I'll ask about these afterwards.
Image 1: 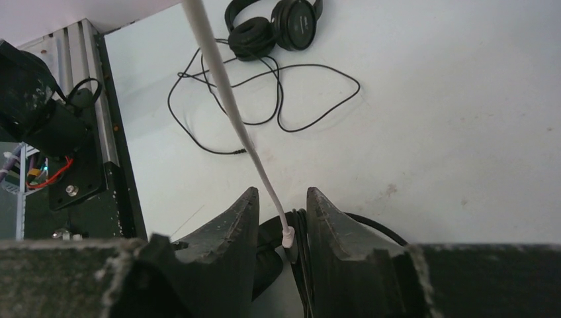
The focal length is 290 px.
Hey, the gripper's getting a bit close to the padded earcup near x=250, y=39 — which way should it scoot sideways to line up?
left

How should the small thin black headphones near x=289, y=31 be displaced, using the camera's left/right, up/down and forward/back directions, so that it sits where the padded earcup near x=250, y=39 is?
left: 5.3 cm, down: 0.8 cm and forward: 0.7 cm

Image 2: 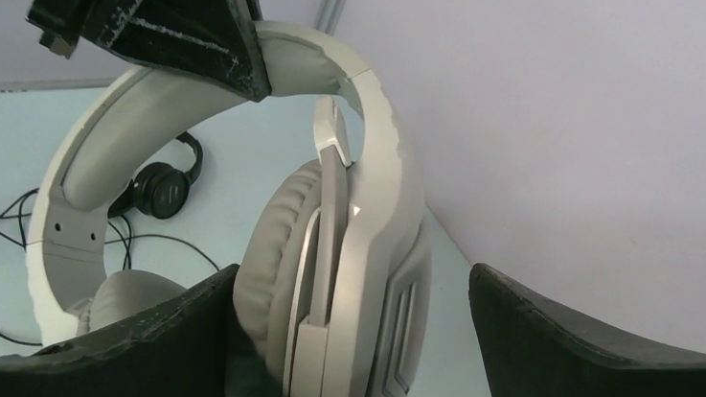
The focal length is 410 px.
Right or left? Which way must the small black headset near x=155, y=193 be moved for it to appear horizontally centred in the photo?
right

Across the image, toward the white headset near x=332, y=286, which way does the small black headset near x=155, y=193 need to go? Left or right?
right

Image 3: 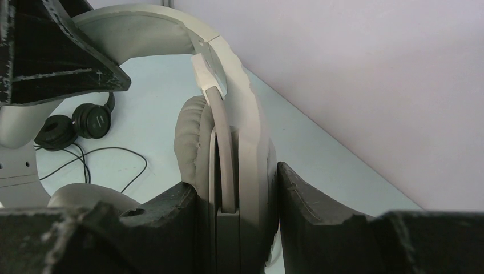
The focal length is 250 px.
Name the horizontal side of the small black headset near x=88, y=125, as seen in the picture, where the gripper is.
right

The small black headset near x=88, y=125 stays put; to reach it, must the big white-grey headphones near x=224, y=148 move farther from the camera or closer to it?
farther

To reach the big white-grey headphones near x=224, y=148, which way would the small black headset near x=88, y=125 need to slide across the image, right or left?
right

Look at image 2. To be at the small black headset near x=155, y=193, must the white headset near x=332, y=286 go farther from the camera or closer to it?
farther

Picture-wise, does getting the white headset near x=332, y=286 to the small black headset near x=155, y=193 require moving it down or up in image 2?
up

